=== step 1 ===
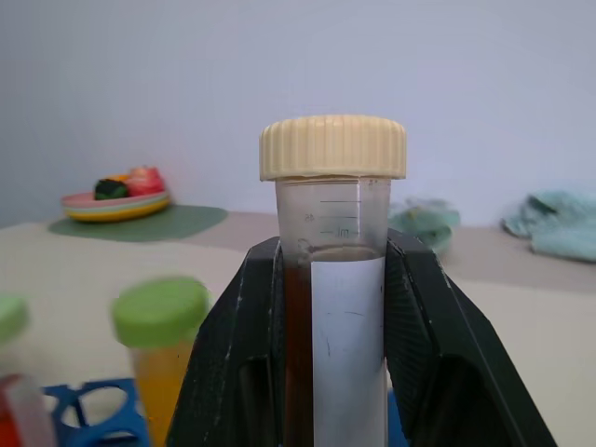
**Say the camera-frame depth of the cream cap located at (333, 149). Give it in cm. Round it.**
7 centimeters

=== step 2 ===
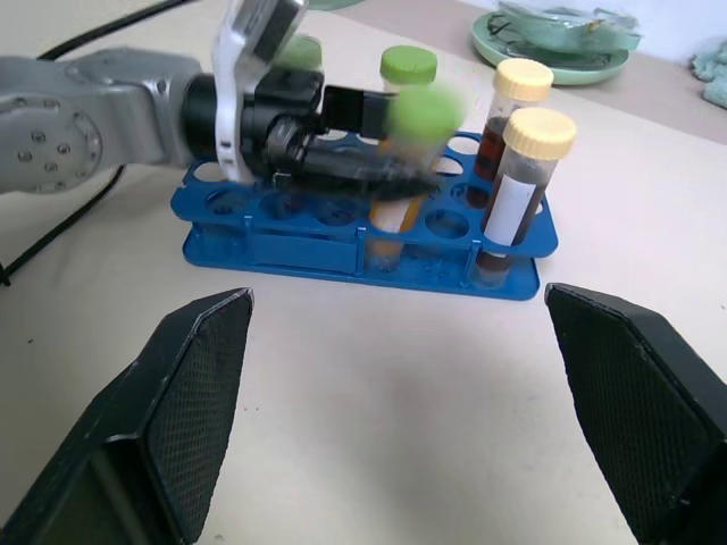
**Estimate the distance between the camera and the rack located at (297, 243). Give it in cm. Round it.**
28 centimeters

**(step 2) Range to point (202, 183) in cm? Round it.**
29 centimeters

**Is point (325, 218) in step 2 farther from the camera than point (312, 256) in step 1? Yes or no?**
Yes

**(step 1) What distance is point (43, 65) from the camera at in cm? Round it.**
84 centimeters

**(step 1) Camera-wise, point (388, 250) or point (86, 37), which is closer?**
Point (388, 250)

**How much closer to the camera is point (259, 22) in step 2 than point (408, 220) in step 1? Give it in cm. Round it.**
25 centimeters

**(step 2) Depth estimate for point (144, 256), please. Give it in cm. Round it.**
31 centimeters

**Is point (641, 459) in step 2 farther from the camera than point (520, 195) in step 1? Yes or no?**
No

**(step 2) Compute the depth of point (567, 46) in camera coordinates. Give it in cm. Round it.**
52 centimeters

